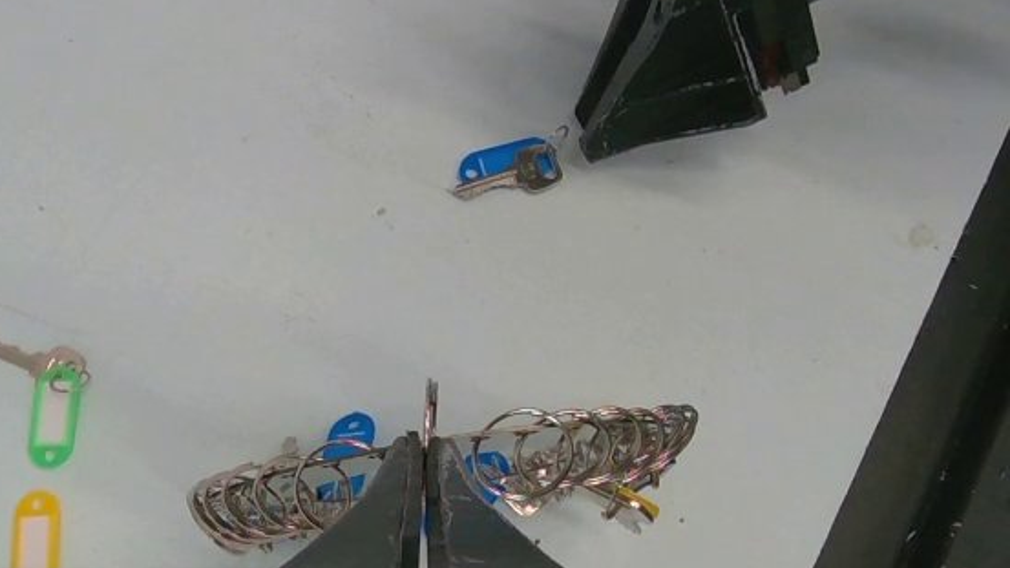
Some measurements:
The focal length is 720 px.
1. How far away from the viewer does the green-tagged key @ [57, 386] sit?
0.345 m
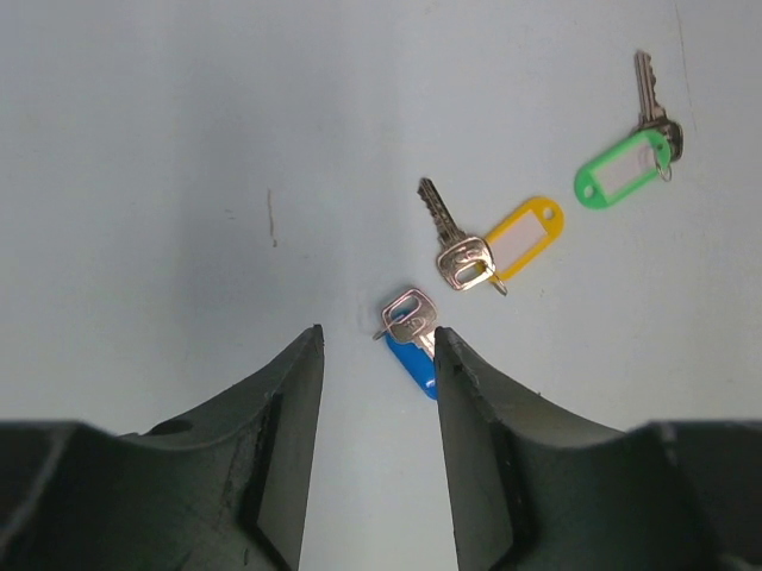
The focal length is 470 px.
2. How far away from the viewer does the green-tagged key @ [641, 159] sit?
0.220 m
